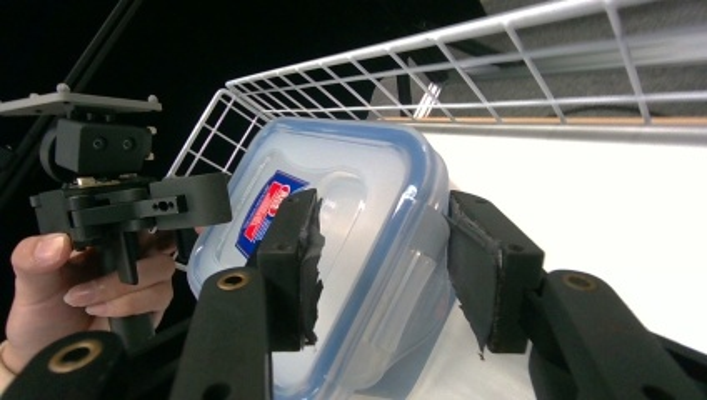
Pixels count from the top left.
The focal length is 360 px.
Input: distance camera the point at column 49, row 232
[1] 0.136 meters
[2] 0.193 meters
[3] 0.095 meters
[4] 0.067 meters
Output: 2
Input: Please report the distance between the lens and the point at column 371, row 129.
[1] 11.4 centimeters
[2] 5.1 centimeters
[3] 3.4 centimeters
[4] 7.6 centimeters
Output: 1
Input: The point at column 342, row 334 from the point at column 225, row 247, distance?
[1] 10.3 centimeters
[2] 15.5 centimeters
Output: 1
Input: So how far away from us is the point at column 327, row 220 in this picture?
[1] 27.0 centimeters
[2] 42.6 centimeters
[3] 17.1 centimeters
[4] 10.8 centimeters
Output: 4
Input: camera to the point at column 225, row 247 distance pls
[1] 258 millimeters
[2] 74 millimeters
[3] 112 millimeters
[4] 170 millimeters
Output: 4
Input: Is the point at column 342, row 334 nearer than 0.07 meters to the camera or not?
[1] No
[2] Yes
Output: 1
